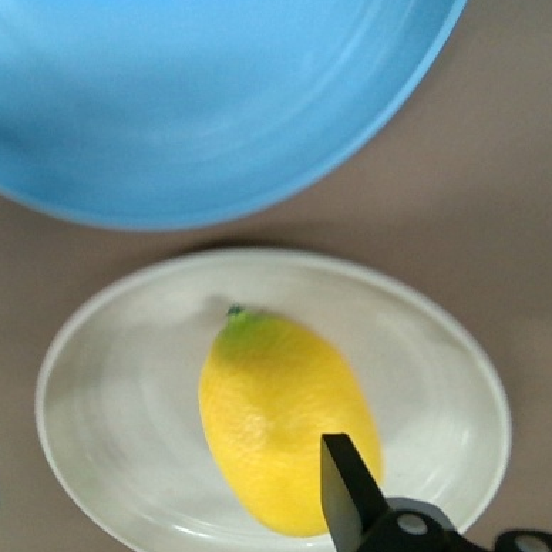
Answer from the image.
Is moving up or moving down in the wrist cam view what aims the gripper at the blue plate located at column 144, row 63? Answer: up
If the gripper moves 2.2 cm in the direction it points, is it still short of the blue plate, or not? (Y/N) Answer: Y
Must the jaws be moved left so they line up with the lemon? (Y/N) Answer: N
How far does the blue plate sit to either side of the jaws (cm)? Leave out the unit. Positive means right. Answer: -0.7
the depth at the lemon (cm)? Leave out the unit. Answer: 20.6
